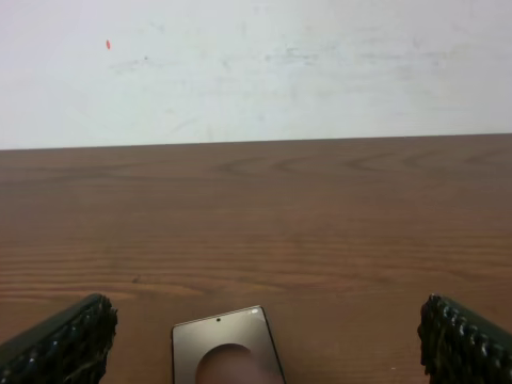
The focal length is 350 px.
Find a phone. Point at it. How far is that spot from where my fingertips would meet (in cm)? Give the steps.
Where the fingertips would meet: pixel (266, 315), depth ≈ 9.5 cm
Phone: pixel (223, 345), depth ≈ 26.6 cm
Ahead = object depth - fingertip depth = 26.6 - 9.5 = 17.1 cm
Right of the fingertips ≈ -3.5 cm
Down from the fingertips ≈ 8.4 cm
Straight-line distance = √(ahead² + right² + down²) = √(17.1² + (-3.5)² + 8.4²) = 19.4 cm
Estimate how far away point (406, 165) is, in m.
0.526
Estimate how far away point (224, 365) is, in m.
0.255
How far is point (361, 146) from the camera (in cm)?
58.8
